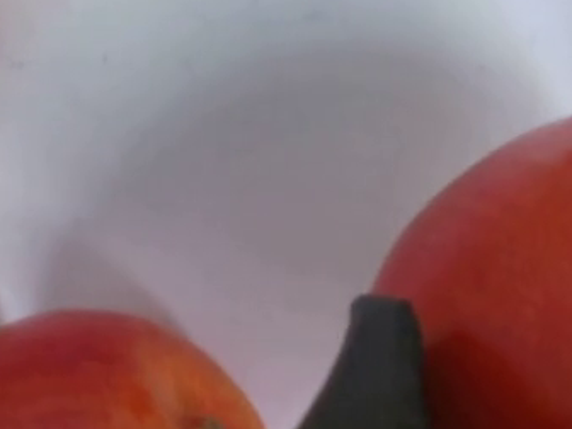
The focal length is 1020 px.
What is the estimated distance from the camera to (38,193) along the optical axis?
8.71 inches

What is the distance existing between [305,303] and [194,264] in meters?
0.03

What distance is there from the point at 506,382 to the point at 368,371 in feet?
0.05

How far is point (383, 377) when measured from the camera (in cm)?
9.2

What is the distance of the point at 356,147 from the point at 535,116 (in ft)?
0.12

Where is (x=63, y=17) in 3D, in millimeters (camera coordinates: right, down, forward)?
(-43, -39, 202)

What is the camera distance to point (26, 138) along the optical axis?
0.22 m

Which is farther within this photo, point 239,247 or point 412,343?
point 239,247

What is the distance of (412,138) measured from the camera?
7.85 inches

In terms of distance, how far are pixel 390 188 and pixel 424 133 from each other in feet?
0.04

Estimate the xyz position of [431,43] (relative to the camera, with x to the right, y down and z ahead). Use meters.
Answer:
(0.027, -0.032, 0.192)

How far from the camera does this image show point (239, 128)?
0.21m

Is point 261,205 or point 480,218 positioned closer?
point 480,218

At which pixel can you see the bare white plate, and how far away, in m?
(222, 65), 0.202 m

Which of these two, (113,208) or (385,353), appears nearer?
(385,353)

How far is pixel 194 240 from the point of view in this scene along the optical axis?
21.8 centimetres

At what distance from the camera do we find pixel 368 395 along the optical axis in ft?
0.29

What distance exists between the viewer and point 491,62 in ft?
0.62
